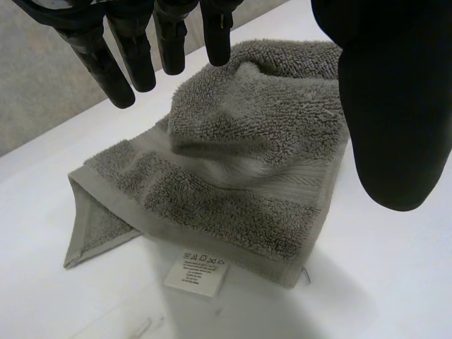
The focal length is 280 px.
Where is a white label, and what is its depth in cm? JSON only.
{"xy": [198, 273], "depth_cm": 19.8}
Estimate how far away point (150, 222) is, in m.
0.25
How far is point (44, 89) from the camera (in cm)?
57.5
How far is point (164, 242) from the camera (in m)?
0.23
